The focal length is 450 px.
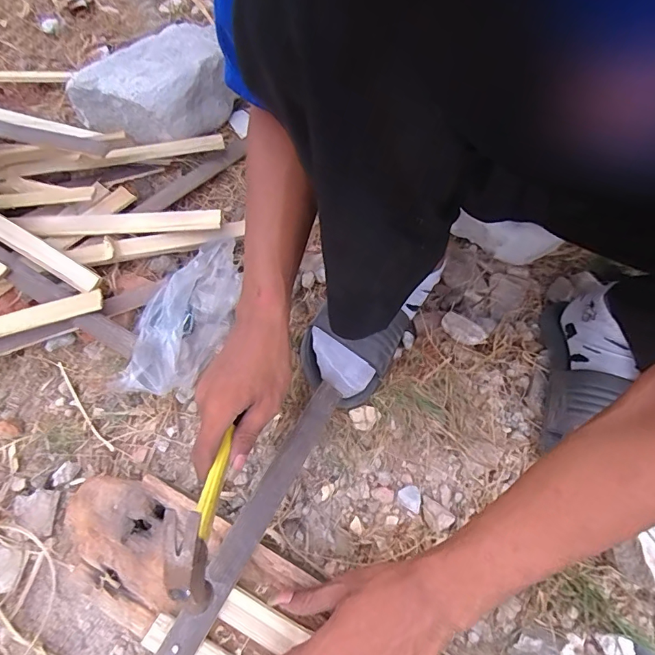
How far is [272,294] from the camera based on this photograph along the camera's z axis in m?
0.384

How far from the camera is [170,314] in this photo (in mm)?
492

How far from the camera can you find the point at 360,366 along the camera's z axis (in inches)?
19.42

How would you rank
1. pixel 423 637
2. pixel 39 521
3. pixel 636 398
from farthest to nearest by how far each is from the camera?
1. pixel 39 521
2. pixel 423 637
3. pixel 636 398

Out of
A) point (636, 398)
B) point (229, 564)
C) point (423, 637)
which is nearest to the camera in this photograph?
point (636, 398)

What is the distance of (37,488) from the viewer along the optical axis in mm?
458

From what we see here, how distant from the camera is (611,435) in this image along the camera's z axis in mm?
277

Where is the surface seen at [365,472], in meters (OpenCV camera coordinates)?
(0.041, 0.157, 0.481)

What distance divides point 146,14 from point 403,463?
0.972 meters

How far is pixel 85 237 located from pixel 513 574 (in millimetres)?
589

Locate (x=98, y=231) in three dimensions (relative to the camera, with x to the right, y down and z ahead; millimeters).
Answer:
(-296, -123, 579)

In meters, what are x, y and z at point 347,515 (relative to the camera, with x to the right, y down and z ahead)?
(0.021, 0.195, 0.461)

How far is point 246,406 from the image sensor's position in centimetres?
36.5

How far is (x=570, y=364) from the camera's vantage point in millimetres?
520

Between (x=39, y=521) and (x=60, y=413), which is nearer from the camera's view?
(x=39, y=521)

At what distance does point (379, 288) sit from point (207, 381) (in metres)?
0.169

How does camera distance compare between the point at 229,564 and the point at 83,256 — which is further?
the point at 83,256

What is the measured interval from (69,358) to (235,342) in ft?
0.865

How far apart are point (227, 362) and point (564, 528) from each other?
27.0 centimetres

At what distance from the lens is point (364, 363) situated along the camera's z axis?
0.495 meters

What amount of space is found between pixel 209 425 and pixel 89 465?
0.694ft

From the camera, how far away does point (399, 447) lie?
1.634 ft

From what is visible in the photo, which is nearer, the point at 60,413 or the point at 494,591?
the point at 494,591
